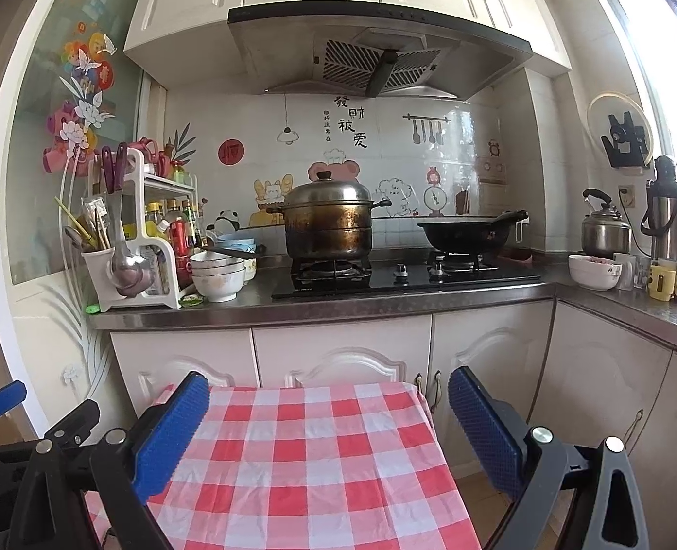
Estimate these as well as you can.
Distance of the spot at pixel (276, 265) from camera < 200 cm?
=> Yes.
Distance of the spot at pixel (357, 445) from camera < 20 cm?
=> No.
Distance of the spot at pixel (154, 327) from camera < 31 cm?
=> No.
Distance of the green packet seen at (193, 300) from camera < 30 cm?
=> No.
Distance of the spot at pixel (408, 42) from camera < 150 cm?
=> Yes.
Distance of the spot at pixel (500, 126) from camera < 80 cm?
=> No.
